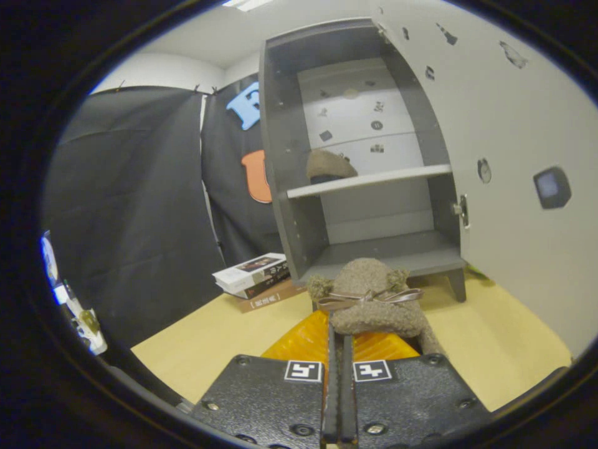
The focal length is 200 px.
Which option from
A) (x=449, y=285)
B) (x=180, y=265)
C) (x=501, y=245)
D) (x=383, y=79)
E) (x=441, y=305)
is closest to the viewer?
(x=501, y=245)

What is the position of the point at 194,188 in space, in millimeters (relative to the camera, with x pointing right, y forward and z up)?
(-562, 942, 216)

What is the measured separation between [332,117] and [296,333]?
0.67 meters

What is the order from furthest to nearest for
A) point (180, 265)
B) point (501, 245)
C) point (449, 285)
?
point (180, 265)
point (449, 285)
point (501, 245)

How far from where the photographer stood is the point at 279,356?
0.254ft

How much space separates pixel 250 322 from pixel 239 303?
9.2 centimetres

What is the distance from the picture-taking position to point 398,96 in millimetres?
469

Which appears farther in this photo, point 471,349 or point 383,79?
point 383,79

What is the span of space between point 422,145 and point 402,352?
58.0 centimetres

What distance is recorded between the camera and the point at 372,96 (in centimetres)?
50.1

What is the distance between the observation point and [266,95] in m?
0.38

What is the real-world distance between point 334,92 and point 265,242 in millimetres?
793

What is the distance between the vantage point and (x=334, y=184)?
0.39 metres

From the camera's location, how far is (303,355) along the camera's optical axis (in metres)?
0.08

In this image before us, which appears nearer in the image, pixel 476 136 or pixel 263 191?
pixel 476 136

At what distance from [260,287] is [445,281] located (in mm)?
551

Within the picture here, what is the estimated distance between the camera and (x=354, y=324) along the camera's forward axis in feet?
0.32

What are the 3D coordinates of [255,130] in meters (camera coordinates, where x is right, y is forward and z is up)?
(-0.244, 0.895, 0.541)

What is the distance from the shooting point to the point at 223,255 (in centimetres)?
104.6

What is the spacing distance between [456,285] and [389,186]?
383 mm

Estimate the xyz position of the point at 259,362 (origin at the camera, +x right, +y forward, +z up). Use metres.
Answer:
(-0.021, 0.065, -0.067)

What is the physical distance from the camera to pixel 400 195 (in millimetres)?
548

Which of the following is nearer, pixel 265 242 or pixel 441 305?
pixel 441 305
